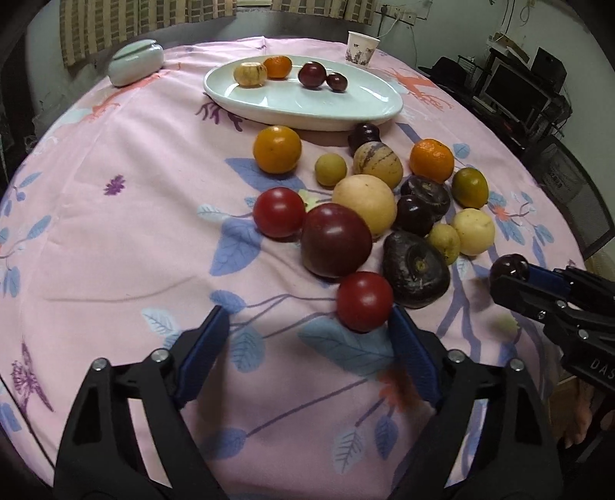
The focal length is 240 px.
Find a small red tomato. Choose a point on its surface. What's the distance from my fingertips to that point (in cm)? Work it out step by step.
Where the fingertips would meet: at (306, 305), depth ≈ 13.1 cm
Small red tomato: at (364, 301), depth ≈ 10.6 cm
Ahead = object depth - fingertip depth = 10.6 - 13.1 = -2.5 cm
Right of the fingertips ≈ 2.7 cm
Down from the fingertips ≈ -0.8 cm
Total distance = √(ahead² + right² + down²) = √((-2.5)² + 2.7² + (-0.8)²) = 3.8 cm
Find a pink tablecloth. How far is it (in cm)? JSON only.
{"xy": [115, 239], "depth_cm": 12.9}
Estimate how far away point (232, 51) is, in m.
0.40
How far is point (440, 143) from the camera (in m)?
0.19
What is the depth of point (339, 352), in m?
0.11
